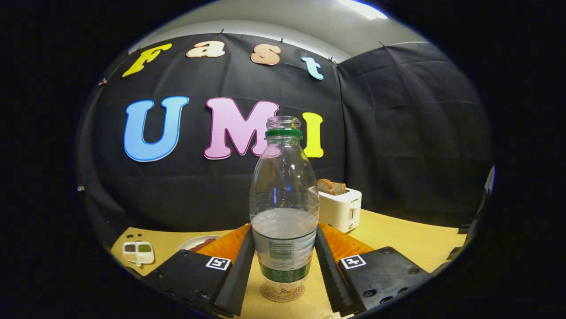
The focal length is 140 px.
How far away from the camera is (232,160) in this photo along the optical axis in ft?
1.793

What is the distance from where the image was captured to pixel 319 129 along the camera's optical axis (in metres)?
0.843

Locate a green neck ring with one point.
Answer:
[284,134]

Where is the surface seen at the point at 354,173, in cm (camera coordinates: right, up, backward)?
(51.2, -7.0, -101.7)

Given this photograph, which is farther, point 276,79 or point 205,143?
point 276,79

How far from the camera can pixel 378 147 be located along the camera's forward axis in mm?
866

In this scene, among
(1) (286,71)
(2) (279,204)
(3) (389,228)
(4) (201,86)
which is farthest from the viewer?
(1) (286,71)

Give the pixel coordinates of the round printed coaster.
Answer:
(281, 292)

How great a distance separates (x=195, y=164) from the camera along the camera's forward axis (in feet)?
1.519

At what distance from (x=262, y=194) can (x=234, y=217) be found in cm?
52.9

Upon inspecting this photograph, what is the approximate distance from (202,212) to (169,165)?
0.243 metres

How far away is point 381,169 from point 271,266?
1014mm

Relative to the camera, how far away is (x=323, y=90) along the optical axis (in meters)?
0.886

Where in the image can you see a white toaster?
(340, 208)

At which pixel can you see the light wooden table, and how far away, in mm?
(398,235), 342 mm

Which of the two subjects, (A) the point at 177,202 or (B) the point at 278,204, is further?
(A) the point at 177,202

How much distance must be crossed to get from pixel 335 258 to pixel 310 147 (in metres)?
0.750

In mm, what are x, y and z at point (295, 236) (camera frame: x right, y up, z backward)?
(6, -62, -98)

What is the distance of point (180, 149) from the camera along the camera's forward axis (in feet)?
1.406

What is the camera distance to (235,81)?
1.798 ft

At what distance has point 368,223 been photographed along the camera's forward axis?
19.06 inches
